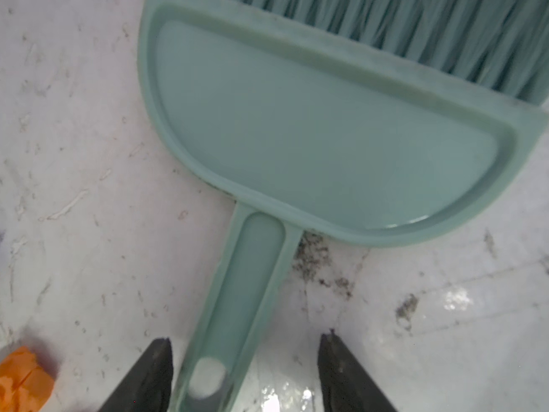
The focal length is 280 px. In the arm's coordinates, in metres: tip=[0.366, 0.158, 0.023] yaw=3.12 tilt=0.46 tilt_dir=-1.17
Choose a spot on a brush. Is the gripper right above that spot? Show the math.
Brush: pixel (325, 142)
Spot straight below the gripper: (241, 346)
Offset right in the picture ≈ 0.027 m
Offset up in the picture ≈ 0.064 m
Picture right, in the arm's axes = (cos(yaw), sin(yaw)) = (cos(3.12), sin(3.12)) = (-1.000, 0.022)
Picture up, in the arm's axes = (-sin(yaw), cos(yaw)) = (-0.022, -1.000)
Move = offset right × picture right + offset up × picture up = 0.027 × (-1.000, 0.022) + 0.064 × (-0.022, -1.000) = (-0.028, -0.063) m
Target = tip + move = (0.366, 0.158) + (-0.028, -0.063) = (0.338, 0.095) m
Distance to move = √((-0.028)² + (-0.063)²) = 0.069 m
Lined up (within 0.02 m)? 0.069 ≥ 0.02, so no
